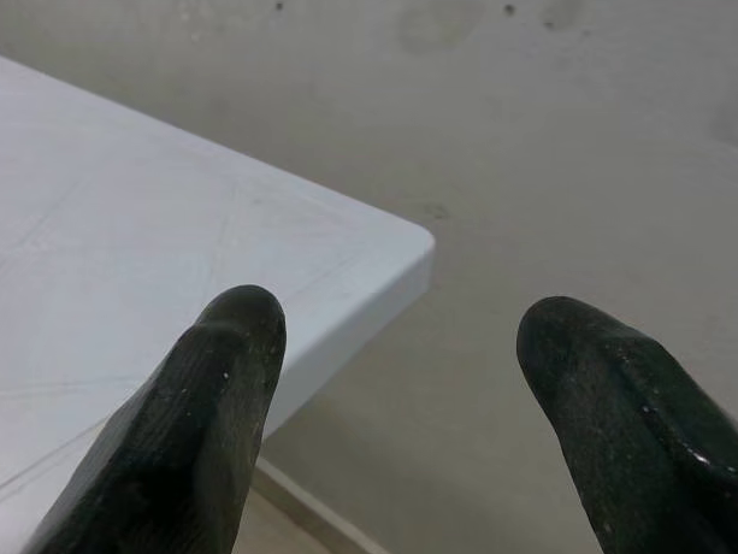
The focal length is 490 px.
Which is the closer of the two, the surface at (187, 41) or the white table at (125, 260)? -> the white table at (125, 260)
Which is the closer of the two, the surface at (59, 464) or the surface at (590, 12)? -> the surface at (59, 464)
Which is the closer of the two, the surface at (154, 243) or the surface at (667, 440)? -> the surface at (667, 440)
